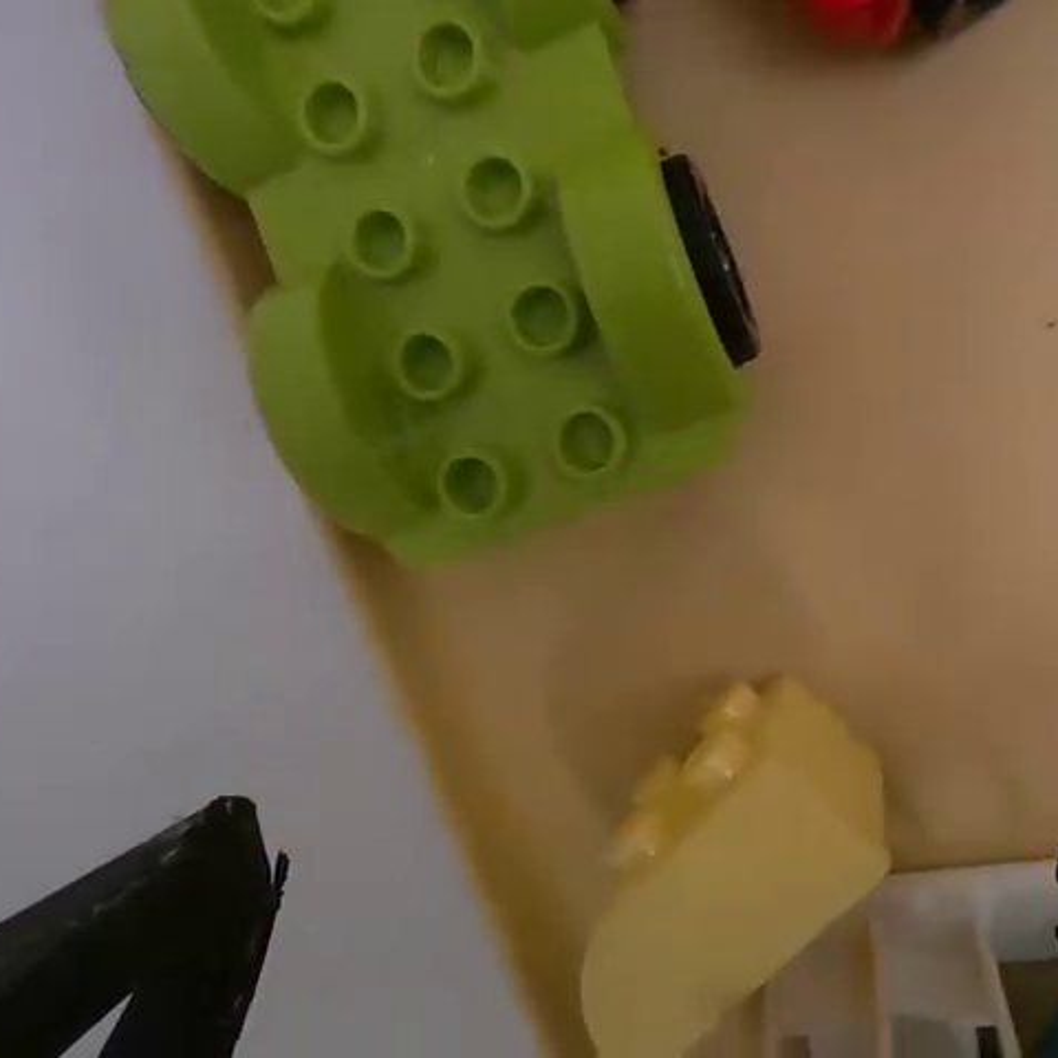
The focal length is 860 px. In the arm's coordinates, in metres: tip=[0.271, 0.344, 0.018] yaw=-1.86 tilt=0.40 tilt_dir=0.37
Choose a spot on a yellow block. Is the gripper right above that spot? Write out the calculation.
Yellow block: pixel (759, 884)
Where the gripper would land: (705, 763)
Gap right in the image ≈ 0.008 m
Gap up in the image ≈ -0.014 m
Image right, in the arm's axes = (cos(yaw), sin(yaw)) = (cos(-1.86), sin(-1.86)) = (-0.285, -0.958)
Image up, in the arm's axes = (-sin(yaw), cos(yaw)) = (0.958, -0.285)
Move = gap right · image right + gap up · image up = 0.008 · (-0.285, -0.958) + (-0.014) · (0.958, -0.285) = (-0.016, -0.004) m
Goal = tip + move = (0.271, 0.344) + (-0.016, -0.004) = (0.255, 0.340) m
Length of the move = √((-0.016)² + (-0.004)²) = 0.016 m
Lined up (within 0.02 m)? 0.016 < 0.02, so yes
